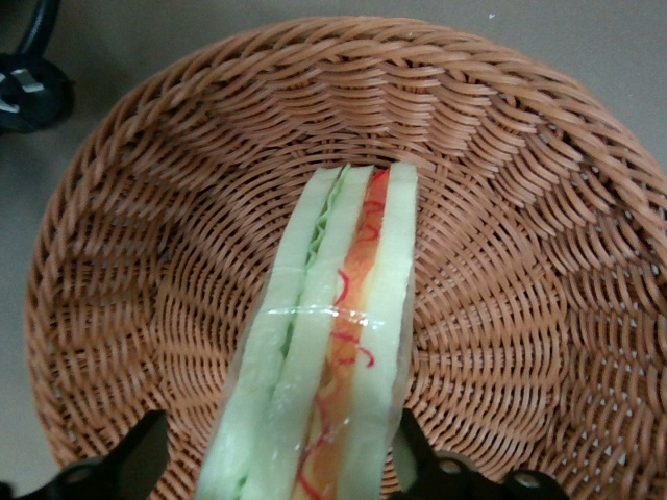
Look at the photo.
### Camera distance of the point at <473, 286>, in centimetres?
About 20.1 centimetres.

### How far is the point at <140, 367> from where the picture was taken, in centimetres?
Depth: 21.2 centimetres.

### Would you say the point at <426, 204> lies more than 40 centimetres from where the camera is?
no

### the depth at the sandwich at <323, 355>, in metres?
Approximately 0.128 metres.

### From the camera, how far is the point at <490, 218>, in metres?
Maybe 0.193 metres.

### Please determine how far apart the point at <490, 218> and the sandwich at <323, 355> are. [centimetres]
About 11.2 centimetres, straight-line.

